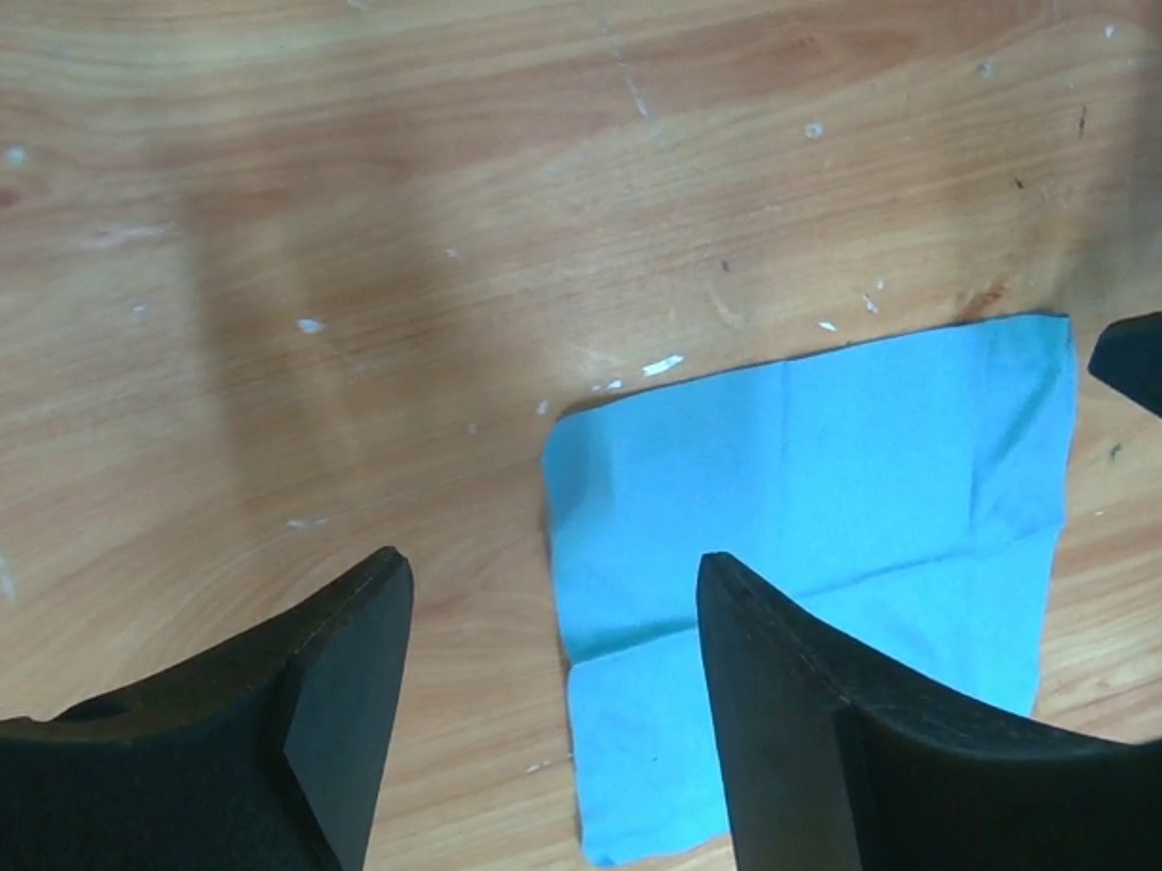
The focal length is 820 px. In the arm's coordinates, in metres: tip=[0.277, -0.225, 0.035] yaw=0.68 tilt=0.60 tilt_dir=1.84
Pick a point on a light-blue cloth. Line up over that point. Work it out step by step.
Light-blue cloth: at (858, 463)
Spot straight below the gripper: (523, 509)
Error right in the image ≈ 0.081 m
Error up in the image ≈ 0.004 m
Image right, in the arm's axes = (cos(yaw), sin(yaw)) = (cos(0.68), sin(0.68)) = (0.778, 0.629)
Image up, in the arm's axes = (-sin(yaw), cos(yaw)) = (-0.629, 0.778)
Move = error right * image right + error up * image up = 0.081 * (0.778, 0.629) + 0.004 * (-0.629, 0.778) = (0.061, 0.054) m
New position = tip + move = (0.277, -0.225) + (0.061, 0.054) = (0.338, -0.171) m
Length of the move = sqrt(0.061^2 + 0.054^2) = 0.081 m
Lined up before moving (within 0.02 m)? 0.081 >= 0.02, so no
